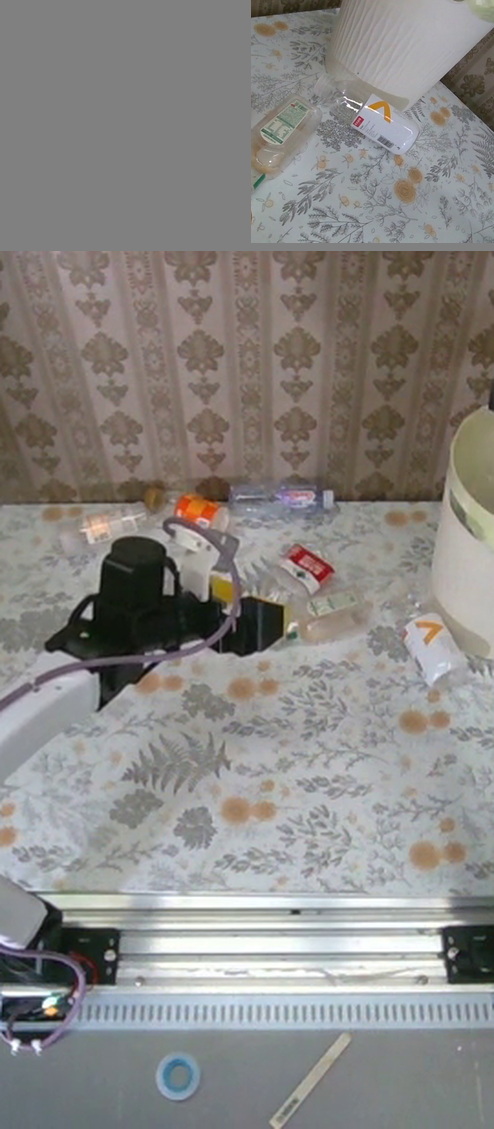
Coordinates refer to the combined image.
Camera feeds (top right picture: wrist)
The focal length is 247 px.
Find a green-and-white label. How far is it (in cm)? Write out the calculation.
Pixel: (284, 129)
Opposite edges: (277, 115), (293, 131)
Span in the image = √((293 − 277)² + (131 − 115)²) = 23 px
Actual span ≈ 2.9 cm
Depth = focal length × actual span ÷ span in the image = 247 × 2.9 ÷ 23 = 31.1 cm
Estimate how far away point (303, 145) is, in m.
0.354
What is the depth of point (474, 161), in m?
0.520
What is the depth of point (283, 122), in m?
0.310
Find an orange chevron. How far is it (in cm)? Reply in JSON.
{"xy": [382, 104], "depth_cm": 39.8}
